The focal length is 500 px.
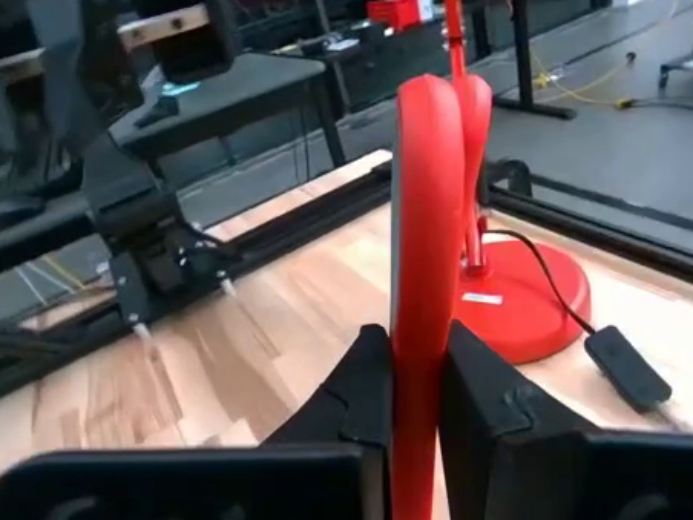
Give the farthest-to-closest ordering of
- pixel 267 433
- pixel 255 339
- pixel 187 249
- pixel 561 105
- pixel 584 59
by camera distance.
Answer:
pixel 584 59 > pixel 561 105 > pixel 187 249 > pixel 255 339 > pixel 267 433

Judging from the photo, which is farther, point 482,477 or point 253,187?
point 253,187

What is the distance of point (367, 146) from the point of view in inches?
135.54

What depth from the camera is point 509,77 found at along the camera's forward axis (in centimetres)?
382.6

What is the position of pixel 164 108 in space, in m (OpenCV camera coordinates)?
(-0.321, -0.268, 0.885)

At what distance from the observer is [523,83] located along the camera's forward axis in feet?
10.507

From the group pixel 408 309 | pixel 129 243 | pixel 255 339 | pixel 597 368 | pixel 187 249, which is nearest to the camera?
pixel 408 309

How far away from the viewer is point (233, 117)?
2.905 ft

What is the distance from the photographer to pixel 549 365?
0.381 meters

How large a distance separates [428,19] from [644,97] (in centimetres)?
151.3

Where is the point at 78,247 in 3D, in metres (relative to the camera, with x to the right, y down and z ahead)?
(-0.452, -0.021, 0.849)

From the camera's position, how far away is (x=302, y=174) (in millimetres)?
3283

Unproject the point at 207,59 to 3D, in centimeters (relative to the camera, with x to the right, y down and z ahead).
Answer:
(-7.4, -10.7, 26.7)

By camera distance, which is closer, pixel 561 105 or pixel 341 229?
pixel 341 229

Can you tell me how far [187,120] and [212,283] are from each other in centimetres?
37.6

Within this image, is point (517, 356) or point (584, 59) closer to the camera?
point (517, 356)

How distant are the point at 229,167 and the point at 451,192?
11.989 ft

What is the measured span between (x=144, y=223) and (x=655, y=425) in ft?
1.616

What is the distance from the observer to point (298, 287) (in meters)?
0.572

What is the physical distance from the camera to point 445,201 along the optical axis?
0.075 m

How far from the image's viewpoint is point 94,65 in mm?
246

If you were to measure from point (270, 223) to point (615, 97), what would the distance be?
3.077 metres

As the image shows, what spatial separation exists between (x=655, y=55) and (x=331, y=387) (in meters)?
4.312
